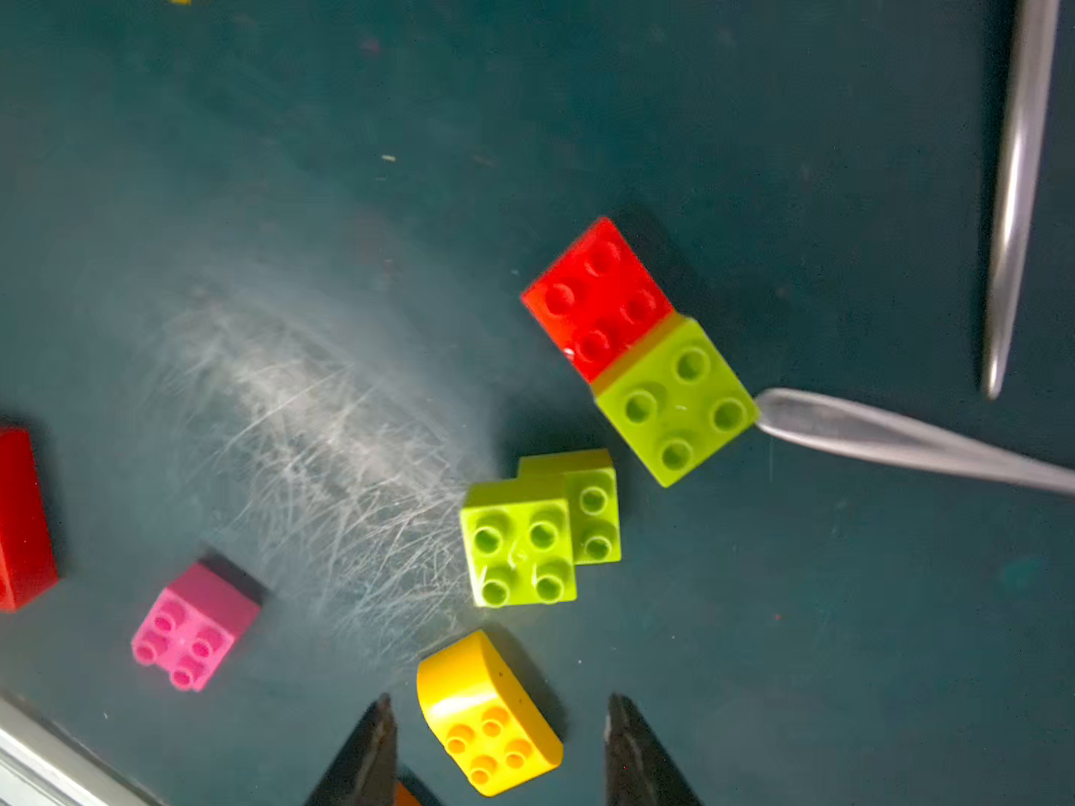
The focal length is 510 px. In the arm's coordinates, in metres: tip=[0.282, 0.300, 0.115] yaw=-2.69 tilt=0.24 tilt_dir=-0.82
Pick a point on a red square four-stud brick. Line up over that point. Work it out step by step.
Red square four-stud brick: pixel (597, 295)
Where the gripper would land: (501, 586)
Error right in the image ≈ 0.024 m
Error up in the image ≈ 0.077 m
Image right, in the arm's axes = (cos(yaw), sin(yaw)) = (cos(-2.69), sin(-2.69)) = (-0.900, -0.436)
Image up, in the arm's axes = (-sin(yaw), cos(yaw)) = (0.436, -0.900)
Move = error right · image right + error up · image up = 0.024 · (-0.900, -0.436) + 0.077 · (0.436, -0.900) = (0.012, -0.080) m
Goal = tip + move = (0.282, 0.300) + (0.012, -0.080) = (0.294, 0.220) m
Length of the move = √(0.012² + (-0.080)²) = 0.081 m
Lined up before moving (within 0.02 m)? 0.081 ≥ 0.02, so no
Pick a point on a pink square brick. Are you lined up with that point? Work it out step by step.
Pink square brick: pixel (190, 626)
Where the gripper would land: (501, 586)
Error right in the image ≈ -0.119 m
Error up in the image ≈ -0.036 m
Image right, in the arm's axes = (cos(yaw), sin(yaw)) = (cos(-2.69), sin(-2.69)) = (-0.900, -0.436)
Image up, in the arm's axes = (-sin(yaw), cos(yaw)) = (0.436, -0.900)
Move = error right · image right + error up · image up = -0.119 · (-0.900, -0.436) + (-0.036) · (0.436, -0.900) = (0.091, 0.084) m
Goal = tip + move = (0.282, 0.300) + (0.091, 0.084) = (0.373, 0.384) m
Length of the move = √(0.091² + 0.084²) = 0.124 m
Lined up (within 0.02 m)? 0.124 ≥ 0.02, so no
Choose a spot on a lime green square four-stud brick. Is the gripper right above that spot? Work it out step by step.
Lime green square four-stud brick: pixel (676, 400)
Where the gripper would land: (501, 586)
Error right in the image ≈ 0.044 m
Error up in the image ≈ 0.052 m
Image right, in the arm's axes = (cos(yaw), sin(yaw)) = (cos(-2.69), sin(-2.69)) = (-0.900, -0.436)
Image up, in the arm's axes = (-sin(yaw), cos(yaw)) = (0.436, -0.900)
Move = error right · image right + error up · image up = 0.044 · (-0.900, -0.436) + 0.052 · (0.436, -0.900) = (-0.017, -0.066) m
Goal = tip + move = (0.282, 0.300) + (-0.017, -0.066) = (0.265, 0.234) m
Length of the move = √((-0.017)² + (-0.066)²) = 0.068 m
Lined up (within 0.02 m)? 0.068 ≥ 0.02, so no
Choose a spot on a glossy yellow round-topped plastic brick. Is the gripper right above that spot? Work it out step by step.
Glossy yellow round-topped plastic brick: pixel (488, 716)
Where the gripper would land: (501, 586)
Error right in the image ≈ -0.005 m
Error up in the image ≈ -0.062 m
Image right, in the arm's axes = (cos(yaw), sin(yaw)) = (cos(-2.69), sin(-2.69)) = (-0.900, -0.436)
Image up, in the arm's axes = (-sin(yaw), cos(yaw)) = (0.436, -0.900)
Move = error right · image right + error up · image up = -0.005 · (-0.900, -0.436) + (-0.062) · (0.436, -0.900) = (-0.023, 0.058) m
Goal = tip + move = (0.282, 0.300) + (-0.023, 0.058) = (0.259, 0.358) m
Length of the move = √((-0.023)² + 0.058²) = 0.062 m
Lined up (within 0.02 m)? 0.062 ≥ 0.02, so no
